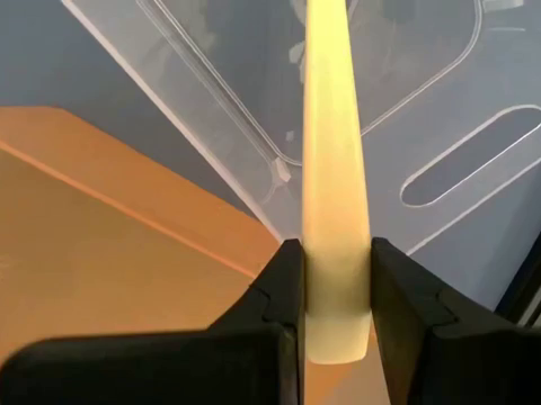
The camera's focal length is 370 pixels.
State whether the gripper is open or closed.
The gripper is closed around an object, with its jaws held slightly apart by it.

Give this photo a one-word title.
Grasp

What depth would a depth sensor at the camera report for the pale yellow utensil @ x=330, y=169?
98 mm

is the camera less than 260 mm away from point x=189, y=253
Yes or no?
yes

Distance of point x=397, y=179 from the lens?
195 mm

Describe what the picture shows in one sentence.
A black gripper holds a long, pale yellow object above a clear plastic container and an orange surface.

